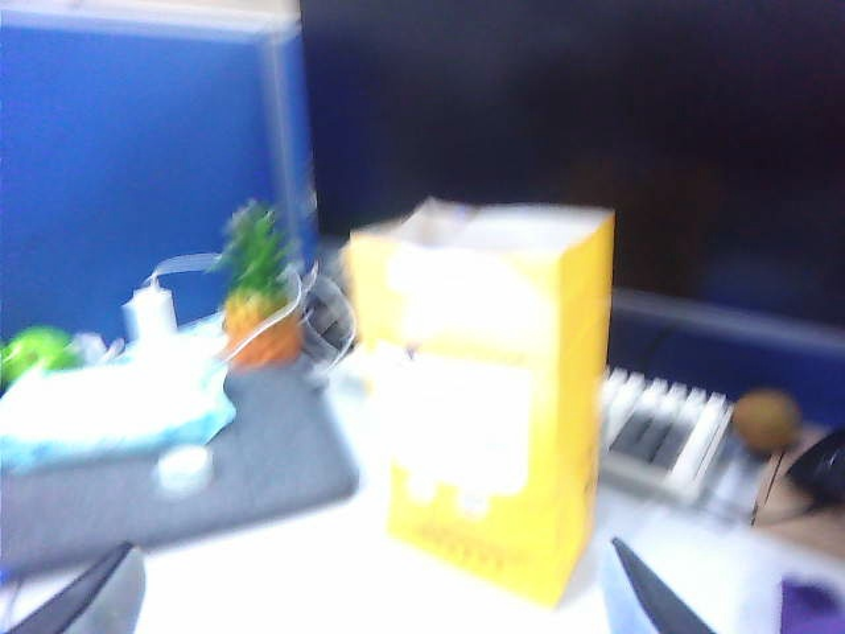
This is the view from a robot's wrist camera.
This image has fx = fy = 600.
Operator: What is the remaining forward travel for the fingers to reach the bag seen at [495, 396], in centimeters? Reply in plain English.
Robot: The along-axis distance from the fingertips to the bag seen at [495, 396] works out to 23.8cm.
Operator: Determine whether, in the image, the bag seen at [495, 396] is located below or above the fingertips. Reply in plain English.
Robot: In the image, the bag seen at [495, 396] is above the fingertips.
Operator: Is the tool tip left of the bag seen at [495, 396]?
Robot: Yes.
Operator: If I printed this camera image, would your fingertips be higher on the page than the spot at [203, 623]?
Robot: Yes.
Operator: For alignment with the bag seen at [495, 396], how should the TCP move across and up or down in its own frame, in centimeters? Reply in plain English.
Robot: Aligning the claw with the bag seen at [495, 396] in the end effector's frame takes 4.6cm right and 16.3cm down.
